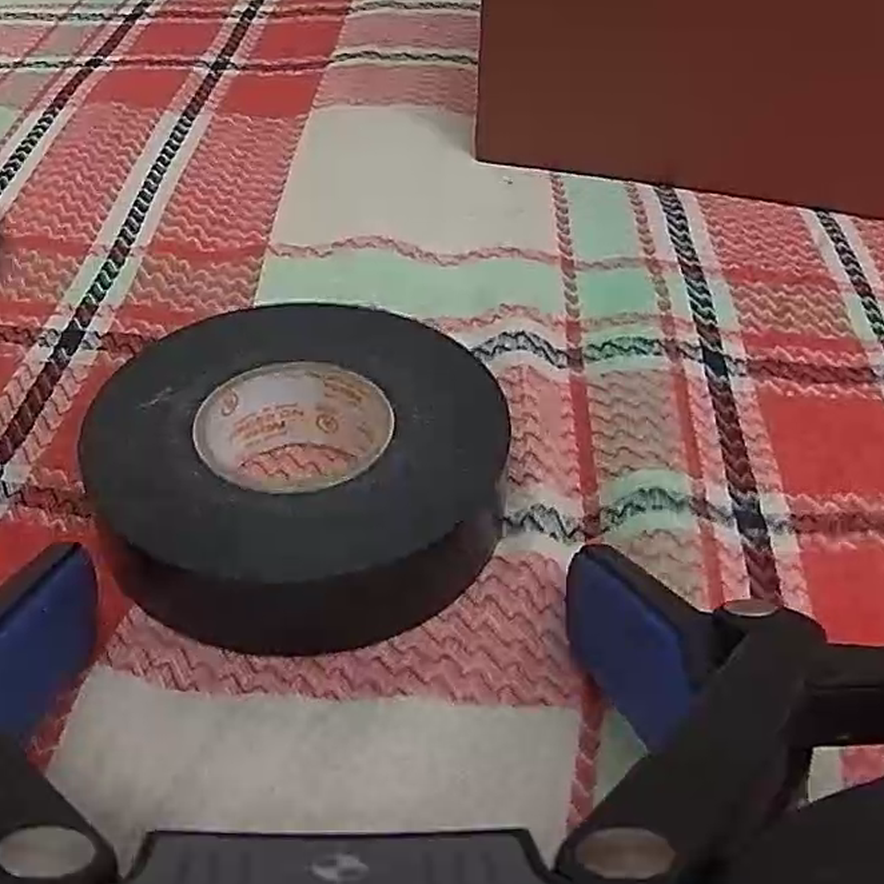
If the camera rolled a full turn around its lens axis, which side of the image would the black tape roll be on, left or right?
Answer:
left
Would nudging the camera rightward bring the black tape roll closer to the middle of the view?
Answer:
no
